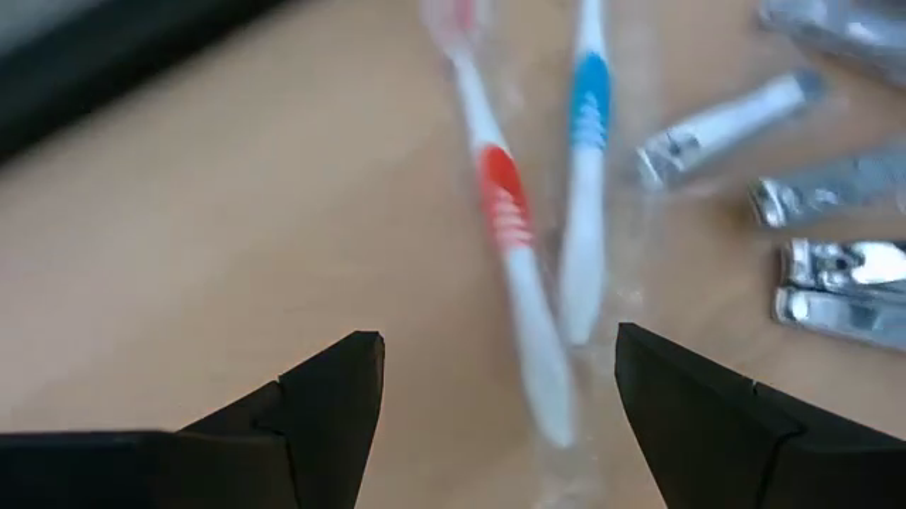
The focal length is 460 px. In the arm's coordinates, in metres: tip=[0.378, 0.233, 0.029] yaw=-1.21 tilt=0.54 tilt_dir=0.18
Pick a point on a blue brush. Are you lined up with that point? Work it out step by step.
Blue brush: at (583, 184)
Where the gripper would land: (482, 339)
Offset right in the picture ≈ 0.030 m
Offset up in the picture ≈ 0.046 m
Picture right, in the arm's axes = (cos(yaw), sin(yaw)) = (cos(-1.21), sin(-1.21)) = (0.353, -0.936)
Picture up, in the arm's axes = (-sin(yaw), cos(yaw)) = (0.936, 0.353)
Move = offset right * picture right + offset up * picture up = 0.030 * (0.353, -0.936) + 0.046 * (0.936, 0.353) = (0.054, -0.012) m
New position = tip + move = (0.378, 0.233) + (0.054, -0.012) = (0.432, 0.221) m
Distance to move = sqrt(0.054^2 + (-0.012)^2) = 0.055 m
Lined up (within 0.02 m)? 0.055 >= 0.02, so no
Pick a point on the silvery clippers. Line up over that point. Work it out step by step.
Silvery clippers: at (722, 130)
Where the gripper would land: (482, 339)
Offset right in the picture ≈ 0.074 m
Offset up in the picture ≈ 0.064 m
Picture right, in the arm's axes = (cos(yaw), sin(yaw)) = (cos(-1.21), sin(-1.21)) = (0.353, -0.936)
Picture up, in the arm's axes = (-sin(yaw), cos(yaw)) = (0.936, 0.353)
Move = offset right * picture right + offset up * picture up = 0.074 * (0.353, -0.936) + 0.064 * (0.936, 0.353) = (0.086, -0.047) m
New position = tip + move = (0.378, 0.233) + (0.086, -0.047) = (0.464, 0.186) m
Distance to move = sqrt(0.086^2 + (-0.047)^2) = 0.098 m
Lined up before moving (within 0.02 m)? 0.098 >= 0.02, so no
